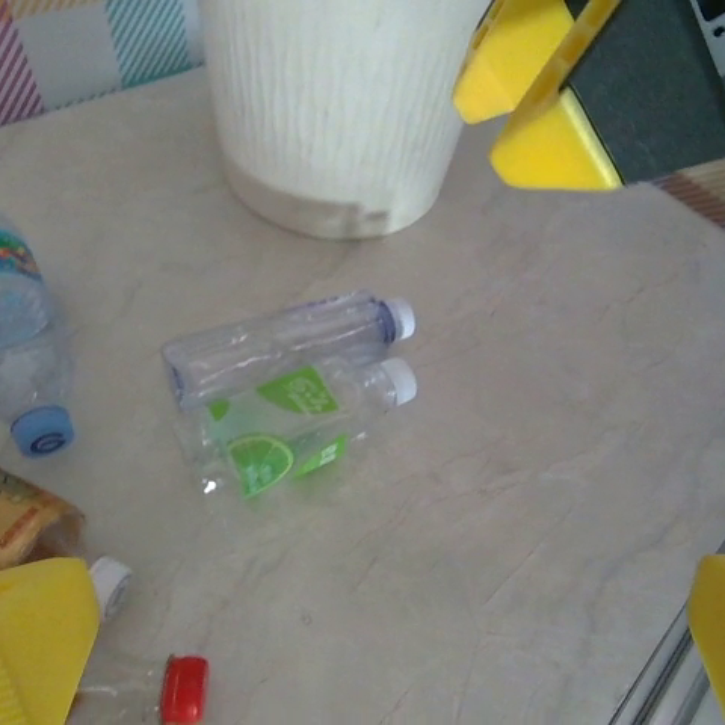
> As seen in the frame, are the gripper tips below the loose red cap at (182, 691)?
no
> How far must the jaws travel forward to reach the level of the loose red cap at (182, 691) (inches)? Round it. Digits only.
5
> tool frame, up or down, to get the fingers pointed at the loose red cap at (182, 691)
down
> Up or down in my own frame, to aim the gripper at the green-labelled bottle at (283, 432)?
down
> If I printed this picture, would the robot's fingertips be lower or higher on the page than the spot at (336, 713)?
higher
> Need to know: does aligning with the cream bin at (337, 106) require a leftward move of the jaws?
yes
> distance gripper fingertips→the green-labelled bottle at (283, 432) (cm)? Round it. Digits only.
27
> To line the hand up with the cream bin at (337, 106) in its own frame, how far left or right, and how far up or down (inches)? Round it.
1 left and 2 up
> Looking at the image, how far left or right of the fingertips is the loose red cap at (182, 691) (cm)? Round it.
10 left
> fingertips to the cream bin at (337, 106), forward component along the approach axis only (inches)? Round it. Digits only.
15
